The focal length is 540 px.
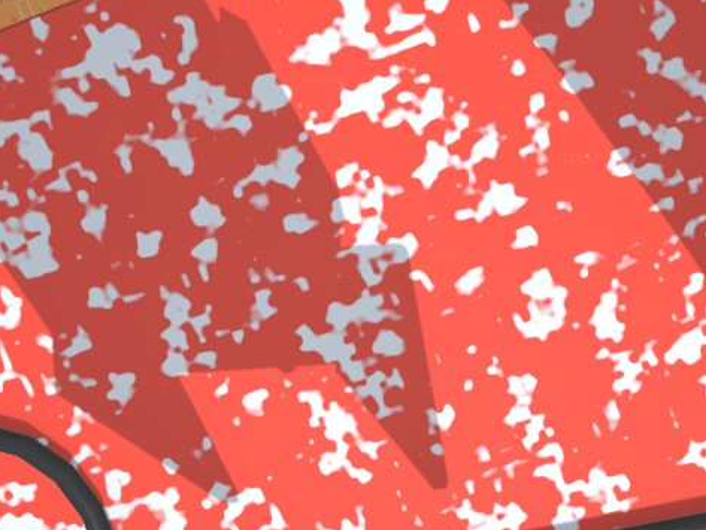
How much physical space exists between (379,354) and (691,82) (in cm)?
11.5

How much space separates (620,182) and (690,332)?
0.05 meters

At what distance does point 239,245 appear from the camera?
0.486 ft

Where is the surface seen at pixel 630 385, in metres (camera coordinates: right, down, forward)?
(0.080, 0.035, 0.154)

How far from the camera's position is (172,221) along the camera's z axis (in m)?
0.15

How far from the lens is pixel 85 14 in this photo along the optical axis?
14.4 cm

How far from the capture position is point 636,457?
0.15m

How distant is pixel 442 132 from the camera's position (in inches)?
5.85

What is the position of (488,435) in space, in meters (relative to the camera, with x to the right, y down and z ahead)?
(0.039, 0.049, 0.153)

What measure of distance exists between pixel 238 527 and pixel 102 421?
0.05 meters

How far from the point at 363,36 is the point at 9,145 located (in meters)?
0.10

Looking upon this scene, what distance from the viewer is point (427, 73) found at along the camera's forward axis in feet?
0.48

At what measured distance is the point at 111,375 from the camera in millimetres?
149

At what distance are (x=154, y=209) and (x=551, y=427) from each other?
127 mm

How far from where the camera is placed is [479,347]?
15.2 cm

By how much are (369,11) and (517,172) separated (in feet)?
0.20

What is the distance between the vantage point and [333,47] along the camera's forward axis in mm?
146

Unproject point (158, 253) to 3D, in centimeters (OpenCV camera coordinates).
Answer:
(-5.3, -0.3, 14.7)
